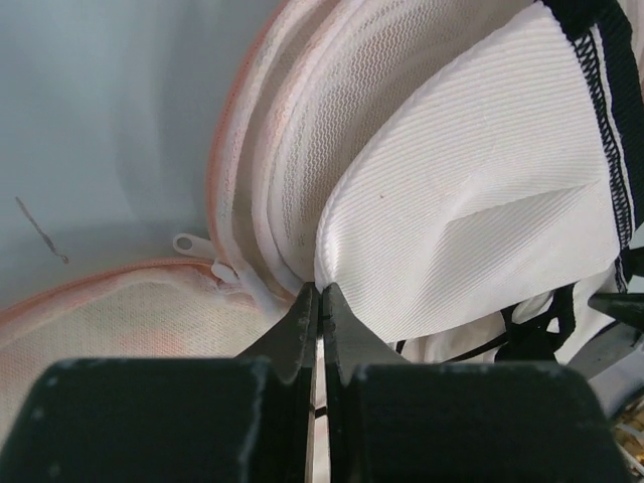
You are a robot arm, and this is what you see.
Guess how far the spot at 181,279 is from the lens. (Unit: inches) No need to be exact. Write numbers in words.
five inches

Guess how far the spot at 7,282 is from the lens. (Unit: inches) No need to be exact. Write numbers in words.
five inches

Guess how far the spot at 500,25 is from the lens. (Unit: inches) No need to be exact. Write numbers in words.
five inches

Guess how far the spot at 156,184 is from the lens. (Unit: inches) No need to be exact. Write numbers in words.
five inches

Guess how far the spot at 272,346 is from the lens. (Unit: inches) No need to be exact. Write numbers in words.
three inches

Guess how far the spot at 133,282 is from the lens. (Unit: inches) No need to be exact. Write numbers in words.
five inches

